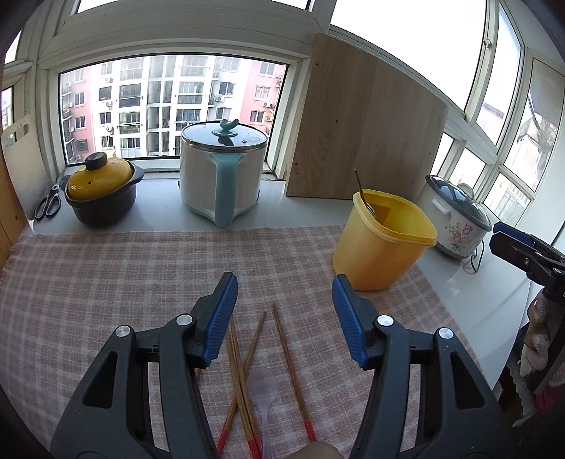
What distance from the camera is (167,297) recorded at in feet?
0.849

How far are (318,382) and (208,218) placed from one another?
33.3cm

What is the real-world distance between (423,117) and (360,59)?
0.301 meters

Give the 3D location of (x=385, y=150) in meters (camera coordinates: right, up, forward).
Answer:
(0.291, 0.206, 0.550)

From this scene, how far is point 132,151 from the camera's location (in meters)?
0.465

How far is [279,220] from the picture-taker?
1.501ft

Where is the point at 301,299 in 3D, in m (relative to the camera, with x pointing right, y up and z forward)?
(0.027, -0.117, 0.314)

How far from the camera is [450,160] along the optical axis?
2.715ft

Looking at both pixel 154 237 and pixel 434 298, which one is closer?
pixel 154 237

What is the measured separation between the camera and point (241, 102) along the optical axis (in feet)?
1.609

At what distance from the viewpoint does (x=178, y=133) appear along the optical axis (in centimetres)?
48.9

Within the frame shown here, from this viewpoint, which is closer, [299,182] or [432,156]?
[299,182]

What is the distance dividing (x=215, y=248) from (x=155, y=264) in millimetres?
107

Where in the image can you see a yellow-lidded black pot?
(101, 187)

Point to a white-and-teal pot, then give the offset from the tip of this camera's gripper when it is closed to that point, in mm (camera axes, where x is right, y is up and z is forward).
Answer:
[222, 177], offset (-90, 103, 181)

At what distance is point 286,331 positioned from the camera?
26.9cm

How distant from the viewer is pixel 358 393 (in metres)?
0.207

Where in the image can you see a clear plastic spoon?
(263, 392)

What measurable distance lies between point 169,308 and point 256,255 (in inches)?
6.65
